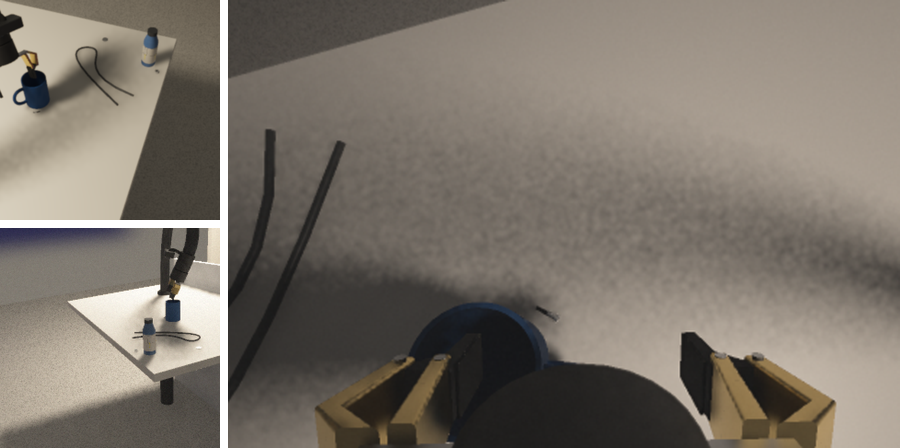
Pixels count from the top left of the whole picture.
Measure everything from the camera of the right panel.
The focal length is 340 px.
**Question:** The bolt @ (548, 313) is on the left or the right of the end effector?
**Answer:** left

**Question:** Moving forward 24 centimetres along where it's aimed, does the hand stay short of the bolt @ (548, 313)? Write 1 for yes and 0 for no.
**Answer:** 0

